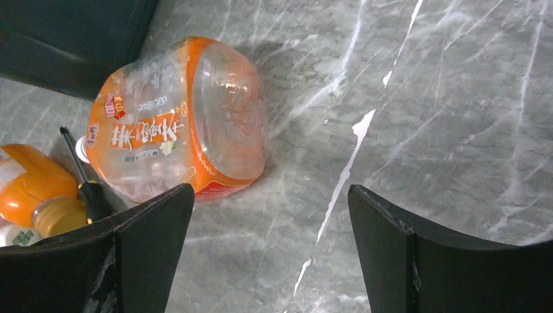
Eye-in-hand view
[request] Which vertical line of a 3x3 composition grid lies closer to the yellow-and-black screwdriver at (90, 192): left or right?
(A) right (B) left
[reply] B
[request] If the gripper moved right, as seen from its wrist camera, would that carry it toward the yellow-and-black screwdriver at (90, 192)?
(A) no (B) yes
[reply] A
